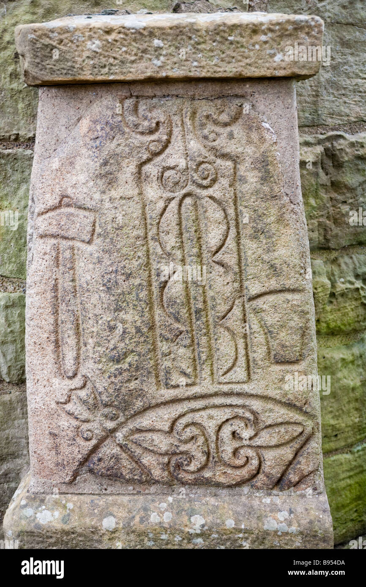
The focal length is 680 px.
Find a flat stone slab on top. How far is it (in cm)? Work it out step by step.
Position in the image: (165, 47)
Edges: (17, 50), (320, 43)
Apparent span = √((320 - 17)² + (50 - 43)²) = 303 px
Physical span ≈ 62.0 cm
Distance from the camera = focal length × physical span / apparent span = 680 × 62.0 / 303 = 139.1 cm
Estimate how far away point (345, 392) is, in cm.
185.1
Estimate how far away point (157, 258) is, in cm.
146.9
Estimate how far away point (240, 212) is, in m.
1.462
